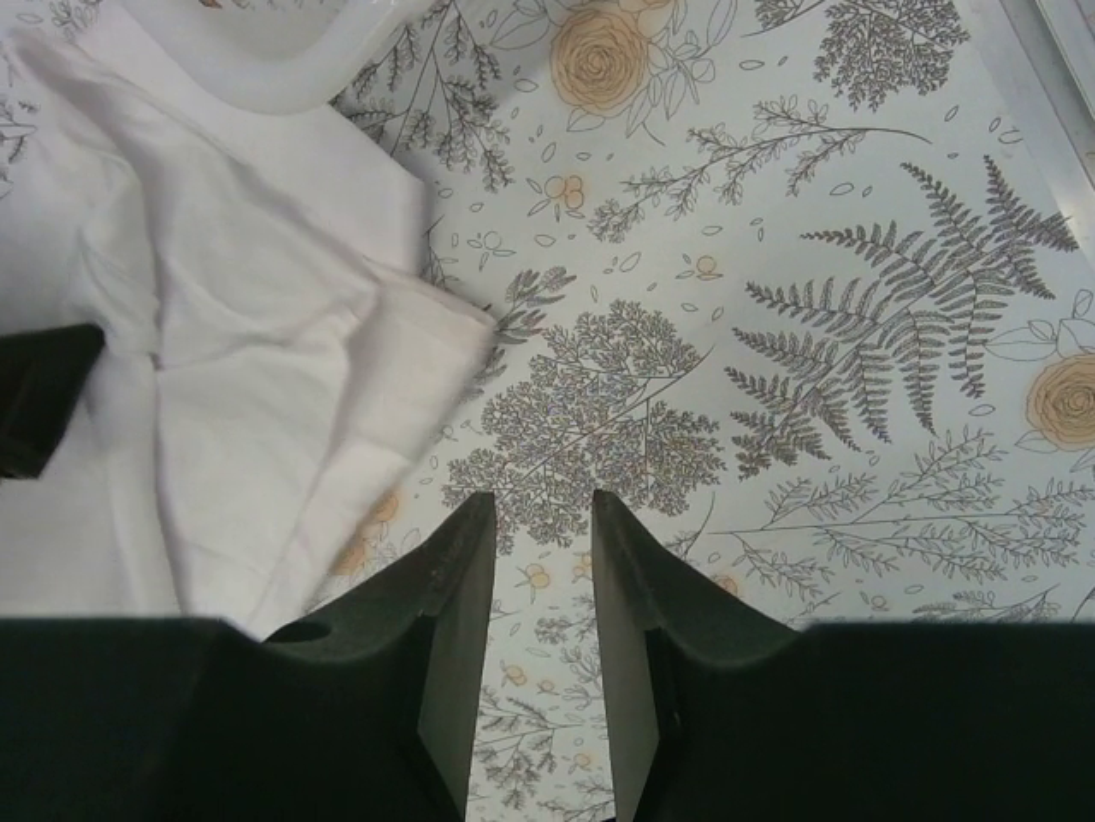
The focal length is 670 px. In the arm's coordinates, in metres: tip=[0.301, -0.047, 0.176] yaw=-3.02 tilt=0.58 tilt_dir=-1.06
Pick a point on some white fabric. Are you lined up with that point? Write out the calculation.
White fabric: at (313, 367)
Going straight down, the gripper lands at: (635, 342)
Gap right in the picture ≈ -0.164 m
Gap up in the picture ≈ -0.022 m
Picture right, in the arm's axes = (cos(yaw), sin(yaw)) = (cos(-3.02), sin(-3.02)) = (-0.993, -0.121)
Picture up, in the arm's axes = (-sin(yaw), cos(yaw)) = (0.121, -0.993)
Move = gap right * picture right + gap up * picture up = -0.164 * (-0.993, -0.121) + (-0.022) * (0.121, -0.993) = (0.160, 0.042) m
Target = tip + move = (0.301, -0.047) + (0.160, 0.042) = (0.461, -0.005) m
Length of the move = sqrt(0.160^2 + 0.042^2) = 0.165 m
Lined up (within 0.02 m)? 0.165 >= 0.02, so no
